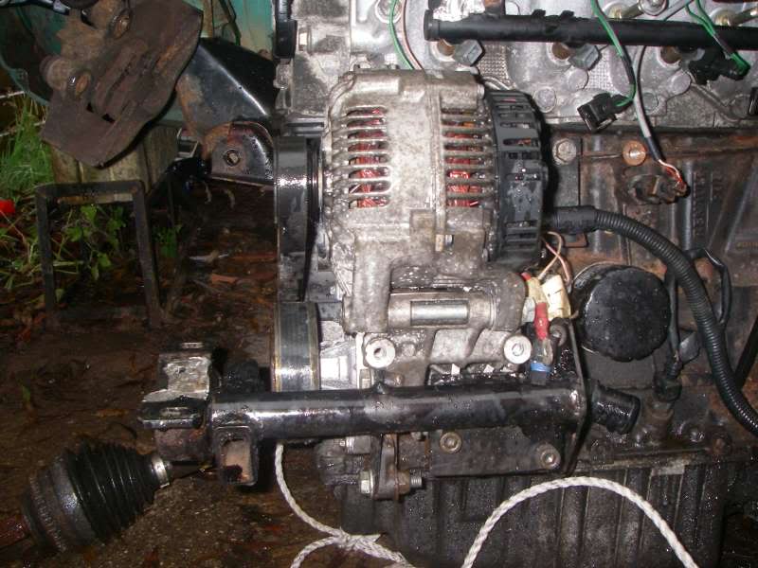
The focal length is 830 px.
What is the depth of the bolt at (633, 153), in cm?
73.5
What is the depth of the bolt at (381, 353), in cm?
61.5
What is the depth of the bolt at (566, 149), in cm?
72.0
